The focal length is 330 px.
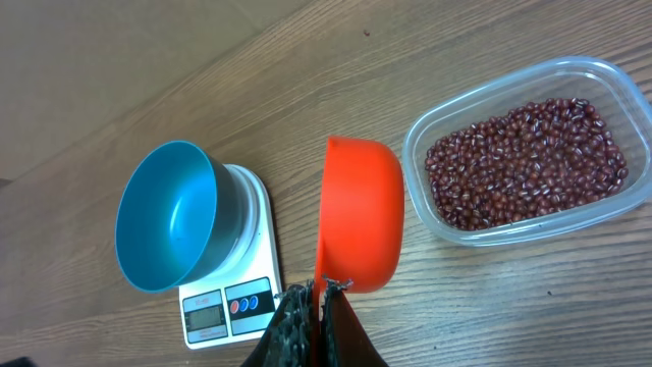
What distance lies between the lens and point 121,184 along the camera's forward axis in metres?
0.595

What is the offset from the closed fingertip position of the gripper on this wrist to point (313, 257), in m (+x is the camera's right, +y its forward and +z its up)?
(-0.011, 0.279, -0.050)

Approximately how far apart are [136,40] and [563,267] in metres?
0.605

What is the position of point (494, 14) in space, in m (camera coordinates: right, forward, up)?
(0.180, 0.343, 0.175)

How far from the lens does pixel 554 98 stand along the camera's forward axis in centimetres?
26.3

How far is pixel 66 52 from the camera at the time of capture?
0.504m

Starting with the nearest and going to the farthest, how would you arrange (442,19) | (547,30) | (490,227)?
(490,227), (547,30), (442,19)

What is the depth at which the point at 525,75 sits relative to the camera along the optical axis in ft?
0.802

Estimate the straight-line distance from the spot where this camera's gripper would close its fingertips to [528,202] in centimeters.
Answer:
21.5

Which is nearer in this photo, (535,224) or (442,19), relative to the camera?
(535,224)

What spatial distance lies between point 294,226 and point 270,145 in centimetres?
12.1

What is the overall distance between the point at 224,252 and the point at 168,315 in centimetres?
18.9

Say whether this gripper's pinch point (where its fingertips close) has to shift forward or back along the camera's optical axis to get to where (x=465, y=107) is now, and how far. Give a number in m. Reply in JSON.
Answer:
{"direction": "forward", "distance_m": 0.174}

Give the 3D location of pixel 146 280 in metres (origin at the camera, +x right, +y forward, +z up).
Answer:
(-0.194, 0.361, -0.108)

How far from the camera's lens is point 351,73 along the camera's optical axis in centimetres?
41.1

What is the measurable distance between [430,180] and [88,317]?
59.4cm

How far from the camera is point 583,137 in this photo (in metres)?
0.247

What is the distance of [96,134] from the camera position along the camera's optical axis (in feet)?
2.243

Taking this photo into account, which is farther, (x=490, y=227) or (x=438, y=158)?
(x=438, y=158)

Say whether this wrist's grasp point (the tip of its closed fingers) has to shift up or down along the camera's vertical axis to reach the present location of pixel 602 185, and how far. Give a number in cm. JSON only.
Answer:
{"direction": "up", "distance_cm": 3.3}

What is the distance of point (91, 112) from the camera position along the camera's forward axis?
634mm

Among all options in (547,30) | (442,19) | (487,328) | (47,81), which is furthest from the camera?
(47,81)

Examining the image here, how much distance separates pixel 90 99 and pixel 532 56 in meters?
0.693

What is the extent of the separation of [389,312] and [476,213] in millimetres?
131

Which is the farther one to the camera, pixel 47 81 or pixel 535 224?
pixel 47 81

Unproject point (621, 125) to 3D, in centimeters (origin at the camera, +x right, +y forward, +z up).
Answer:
(20.6, 22.6, 3.9)

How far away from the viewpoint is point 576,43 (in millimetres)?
300
